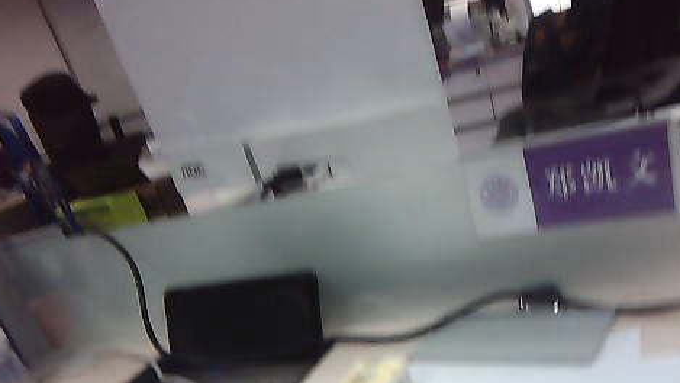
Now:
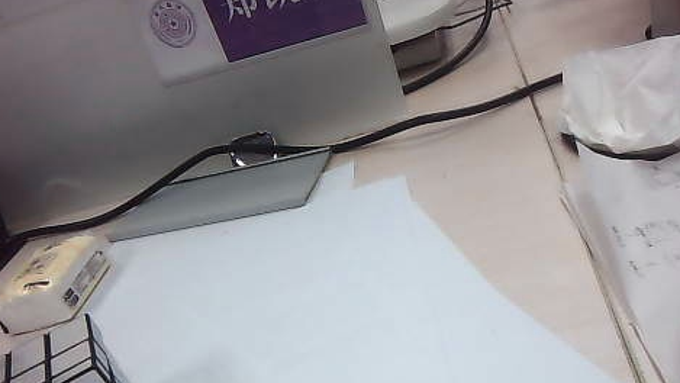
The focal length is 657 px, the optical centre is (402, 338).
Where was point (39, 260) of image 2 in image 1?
[363, 377]
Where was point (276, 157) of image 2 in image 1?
[561, 308]
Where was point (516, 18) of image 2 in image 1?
out of view
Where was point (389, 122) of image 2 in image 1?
[678, 294]
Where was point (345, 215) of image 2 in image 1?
out of view
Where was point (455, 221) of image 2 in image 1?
out of view
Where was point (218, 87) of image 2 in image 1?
[522, 245]
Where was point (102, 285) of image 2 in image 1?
out of view
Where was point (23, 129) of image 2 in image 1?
[355, 256]
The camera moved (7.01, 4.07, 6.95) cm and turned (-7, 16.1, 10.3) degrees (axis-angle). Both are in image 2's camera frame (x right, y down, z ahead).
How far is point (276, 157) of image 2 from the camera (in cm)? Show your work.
Match in image 1: (561, 308)
Lens distortion: small
With the camera's turn undone = (561, 308) rotated by (7, -16.1, -10.3) degrees = (360, 217)
Shift in x = 360 - 276 = 84 px
Pixels from centre = 360 - 402 = -42 px
Depth = (focal length · move right - pixels from centre · move ahead) / shift = (657 · 7.01 - (-42) · 6.95) / 84 = (4605.57 - (-291.9)) / 84 = 4897.47 / 84 = 58.3 cm
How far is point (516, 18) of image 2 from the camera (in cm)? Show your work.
Match in image 1: out of view, so can't triangulate
Depth by eye ≈ 73.0 cm
